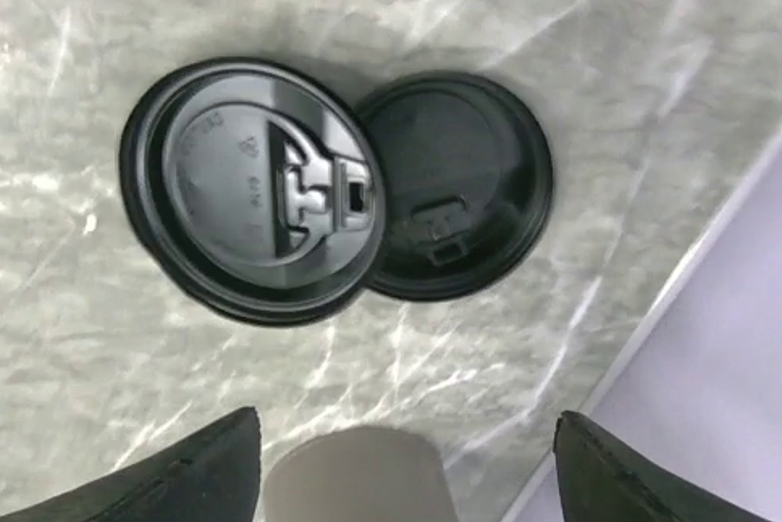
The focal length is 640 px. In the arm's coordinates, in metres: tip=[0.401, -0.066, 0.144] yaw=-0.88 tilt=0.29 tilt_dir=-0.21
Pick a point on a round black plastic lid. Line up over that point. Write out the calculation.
Round black plastic lid: pixel (459, 144)
Going straight down, the gripper lands at: (353, 219)
Error right in the image ≈ 0.046 m
Error up in the image ≈ 0.013 m
Image right, in the arm's axes = (cos(yaw), sin(yaw)) = (cos(-0.88), sin(-0.88)) = (0.637, -0.771)
Image up, in the arm's axes = (-sin(yaw), cos(yaw)) = (0.771, 0.637)
Move = error right × image right + error up × image up = 0.046 × (0.637, -0.771) + 0.013 × (0.771, 0.637) = (0.039, -0.027) m
New position = tip + move = (0.401, -0.066) + (0.039, -0.027) = (0.440, -0.093) m
Distance to move = √(0.039² + (-0.027)²) = 0.047 m
Lined up to begin with (within 0.02 m)? 0.047 ≥ 0.02, so no
